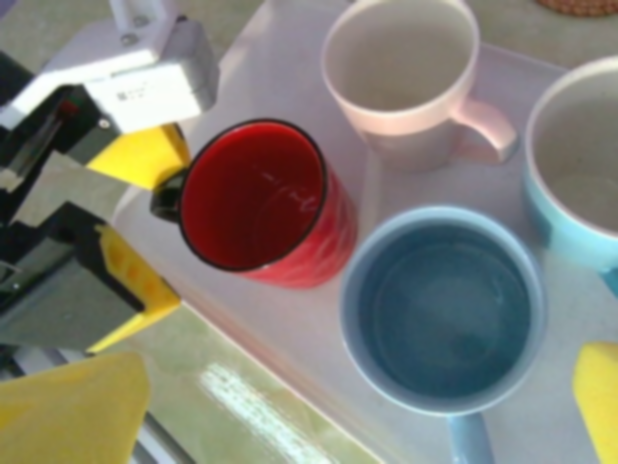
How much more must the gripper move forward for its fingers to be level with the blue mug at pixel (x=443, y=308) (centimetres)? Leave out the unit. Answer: 14.0
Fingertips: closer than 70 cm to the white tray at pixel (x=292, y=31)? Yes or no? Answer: Yes
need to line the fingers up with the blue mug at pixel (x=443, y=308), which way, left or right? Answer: right
